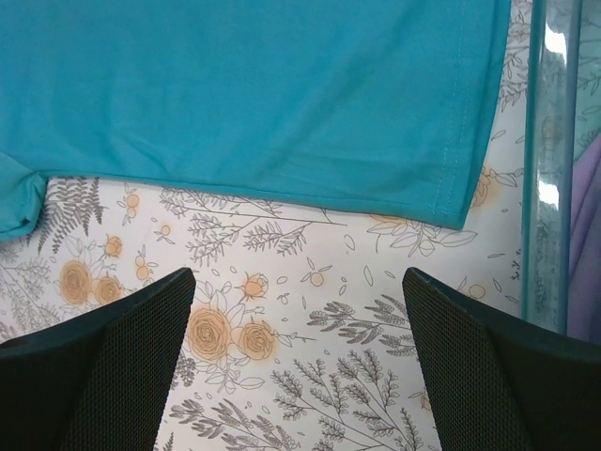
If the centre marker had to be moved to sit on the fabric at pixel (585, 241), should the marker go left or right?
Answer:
right
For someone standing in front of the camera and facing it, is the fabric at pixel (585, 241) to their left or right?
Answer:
left
